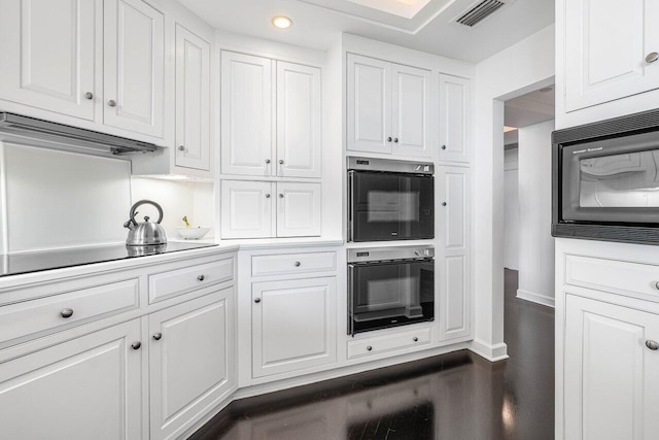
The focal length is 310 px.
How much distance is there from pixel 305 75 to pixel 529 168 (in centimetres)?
346

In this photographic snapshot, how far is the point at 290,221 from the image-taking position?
7.97ft

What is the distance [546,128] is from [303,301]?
3908 mm

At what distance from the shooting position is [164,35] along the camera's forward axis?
1.80 meters

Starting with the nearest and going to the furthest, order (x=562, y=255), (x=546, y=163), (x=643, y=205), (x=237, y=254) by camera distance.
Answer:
(x=643, y=205) < (x=562, y=255) < (x=237, y=254) < (x=546, y=163)

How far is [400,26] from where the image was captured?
2203 mm

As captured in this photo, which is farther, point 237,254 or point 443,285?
point 443,285

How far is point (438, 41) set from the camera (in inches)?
93.3

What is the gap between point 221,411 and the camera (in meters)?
1.91

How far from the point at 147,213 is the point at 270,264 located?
94 cm

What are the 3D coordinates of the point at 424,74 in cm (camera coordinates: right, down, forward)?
(79, -120, 253)

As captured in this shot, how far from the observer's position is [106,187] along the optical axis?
6.22 feet

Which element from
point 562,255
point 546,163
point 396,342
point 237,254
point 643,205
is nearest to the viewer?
point 643,205

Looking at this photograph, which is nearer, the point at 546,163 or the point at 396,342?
the point at 396,342

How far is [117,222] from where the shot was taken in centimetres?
195

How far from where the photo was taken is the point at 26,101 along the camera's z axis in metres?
1.22

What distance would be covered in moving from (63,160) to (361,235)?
1.87 metres

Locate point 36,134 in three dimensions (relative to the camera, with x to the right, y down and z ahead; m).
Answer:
(-1.45, -0.42, 1.51)

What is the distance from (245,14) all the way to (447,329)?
283 centimetres

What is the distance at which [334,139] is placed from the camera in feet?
7.73

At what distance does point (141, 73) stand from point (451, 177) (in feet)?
7.68

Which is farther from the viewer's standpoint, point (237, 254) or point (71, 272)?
point (237, 254)

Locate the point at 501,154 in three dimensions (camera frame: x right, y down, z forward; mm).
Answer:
(1475, -564, 2615)
